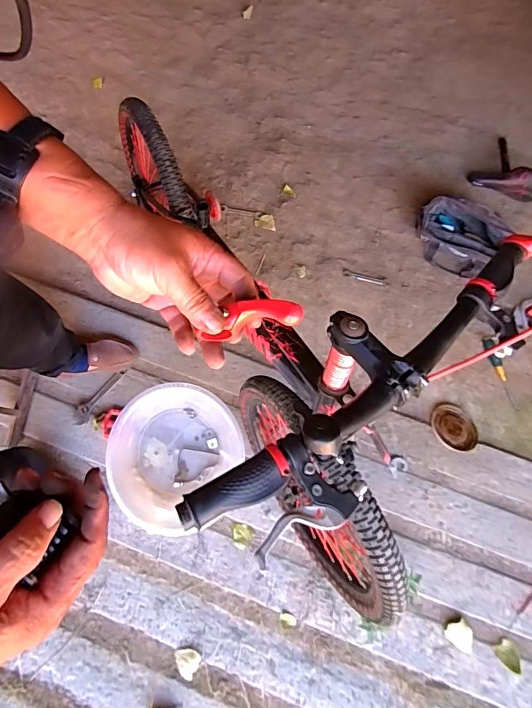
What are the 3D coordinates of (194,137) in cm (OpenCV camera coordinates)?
(-28.2, -87.0, 144.8)

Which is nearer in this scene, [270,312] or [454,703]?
[270,312]

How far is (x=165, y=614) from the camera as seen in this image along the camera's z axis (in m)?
1.16

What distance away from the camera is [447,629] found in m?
1.26

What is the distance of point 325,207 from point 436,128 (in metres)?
0.58

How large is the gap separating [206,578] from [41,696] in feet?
1.41

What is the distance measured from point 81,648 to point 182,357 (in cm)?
71.4

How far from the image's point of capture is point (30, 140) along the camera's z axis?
25.2 cm

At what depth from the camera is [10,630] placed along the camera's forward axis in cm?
25.1

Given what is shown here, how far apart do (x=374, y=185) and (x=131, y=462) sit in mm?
1235

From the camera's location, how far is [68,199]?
10.75 inches

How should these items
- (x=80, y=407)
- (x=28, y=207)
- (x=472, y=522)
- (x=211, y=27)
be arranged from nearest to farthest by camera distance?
(x=28, y=207) → (x=80, y=407) → (x=472, y=522) → (x=211, y=27)

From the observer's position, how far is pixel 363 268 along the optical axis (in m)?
1.44

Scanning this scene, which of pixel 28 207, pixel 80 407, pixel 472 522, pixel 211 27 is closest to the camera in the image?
pixel 28 207

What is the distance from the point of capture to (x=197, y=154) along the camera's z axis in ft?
4.64

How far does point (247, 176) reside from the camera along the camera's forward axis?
1431mm

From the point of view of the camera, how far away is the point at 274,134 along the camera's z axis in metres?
1.51

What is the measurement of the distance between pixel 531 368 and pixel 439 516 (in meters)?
0.53

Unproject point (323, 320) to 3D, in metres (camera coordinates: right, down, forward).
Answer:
(0.169, -0.137, 1.373)

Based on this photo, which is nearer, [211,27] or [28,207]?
[28,207]

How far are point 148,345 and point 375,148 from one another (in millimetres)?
1127

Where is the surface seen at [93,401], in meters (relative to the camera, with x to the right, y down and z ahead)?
(-0.508, 0.118, 1.185)
